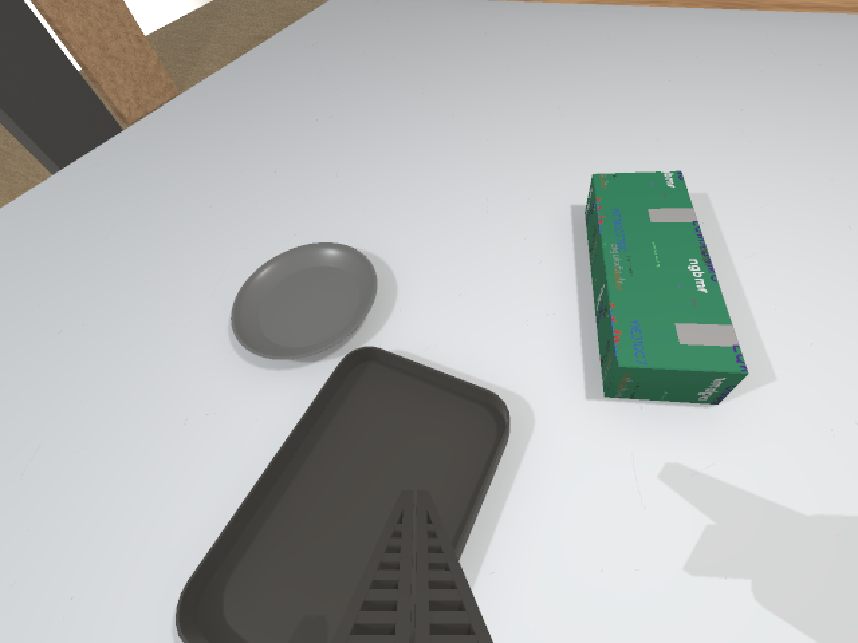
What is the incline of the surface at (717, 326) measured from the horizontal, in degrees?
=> 0
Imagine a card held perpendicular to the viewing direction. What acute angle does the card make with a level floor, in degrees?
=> 37
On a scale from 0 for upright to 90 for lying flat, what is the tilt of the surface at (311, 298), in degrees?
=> 90
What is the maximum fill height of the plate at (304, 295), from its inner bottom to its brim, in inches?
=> 0.5
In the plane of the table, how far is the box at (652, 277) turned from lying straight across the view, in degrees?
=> 82
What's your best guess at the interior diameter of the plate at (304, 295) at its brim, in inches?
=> 5.0
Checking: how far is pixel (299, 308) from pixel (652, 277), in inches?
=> 11.3
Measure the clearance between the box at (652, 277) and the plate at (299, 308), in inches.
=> 7.1
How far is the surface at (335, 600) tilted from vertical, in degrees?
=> 90
